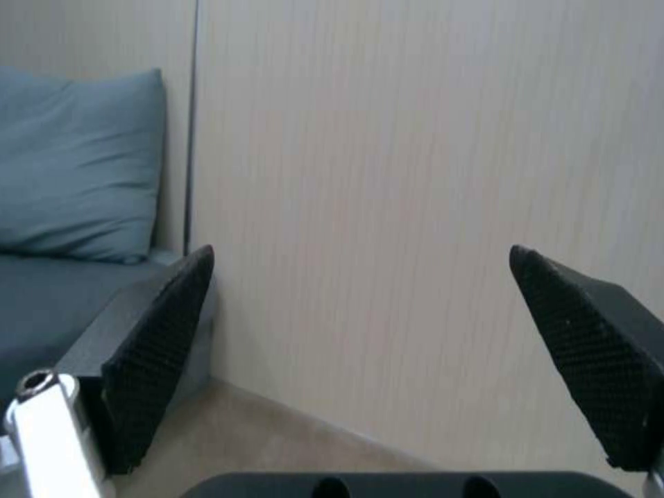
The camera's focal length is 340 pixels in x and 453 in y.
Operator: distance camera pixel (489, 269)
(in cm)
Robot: Approximately 79.3 cm
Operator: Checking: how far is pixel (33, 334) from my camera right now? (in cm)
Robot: Approximately 55.1 cm
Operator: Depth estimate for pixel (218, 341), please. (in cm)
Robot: Approximately 106.4 cm
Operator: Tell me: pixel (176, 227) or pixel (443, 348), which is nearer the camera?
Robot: Pixel (443, 348)
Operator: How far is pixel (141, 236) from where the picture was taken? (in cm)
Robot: Approximately 91.3 cm
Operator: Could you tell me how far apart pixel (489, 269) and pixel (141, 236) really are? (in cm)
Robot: Approximately 89.8 cm
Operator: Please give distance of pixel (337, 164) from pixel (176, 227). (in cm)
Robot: Approximately 54.4 cm
